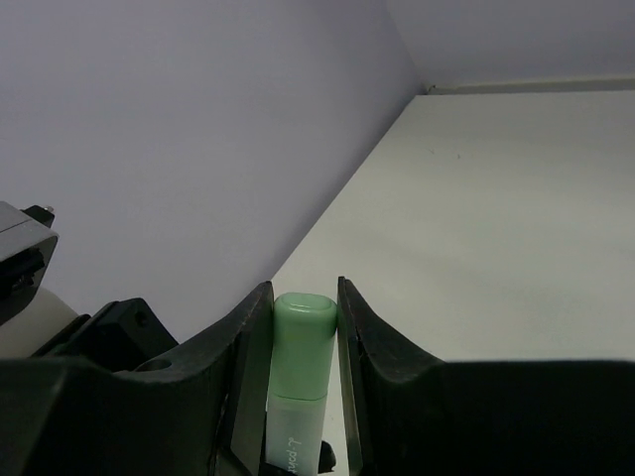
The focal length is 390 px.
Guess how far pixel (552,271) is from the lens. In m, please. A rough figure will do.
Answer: 0.40 m
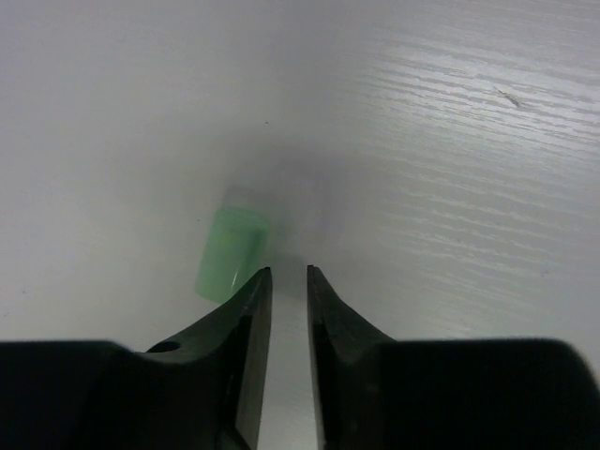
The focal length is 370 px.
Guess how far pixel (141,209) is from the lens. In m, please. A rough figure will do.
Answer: 0.17 m
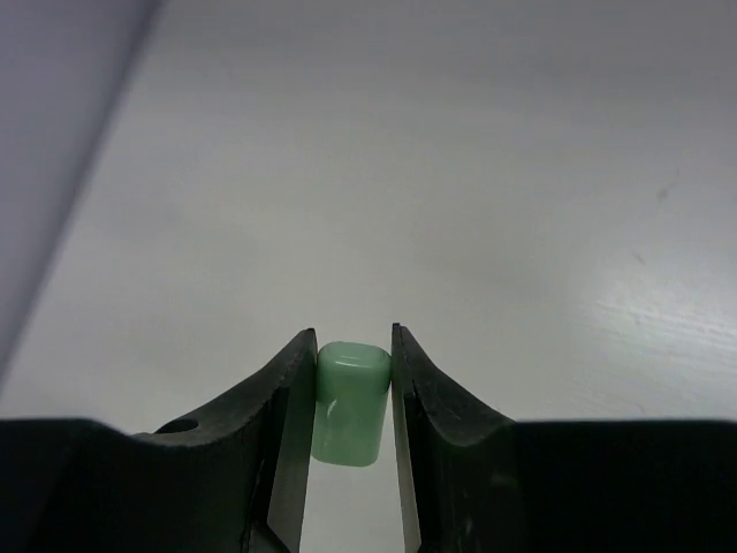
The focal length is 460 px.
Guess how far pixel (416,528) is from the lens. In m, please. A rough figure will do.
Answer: 0.07 m
